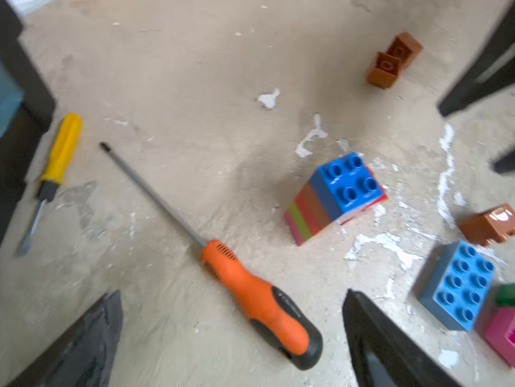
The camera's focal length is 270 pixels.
[request] is the orange-handled screwdriver at <262, 311> more right than the gripper fingers
[reply] yes
[request] In the wrist-mounted camera's frame, is an up or a down shift needed to point at the orange-handled screwdriver at <262, 311>?
[reply] down
[request] how much further does the gripper need to advance to be level with the orange-handled screwdriver at <262, 311>
[reply] 6.4 cm
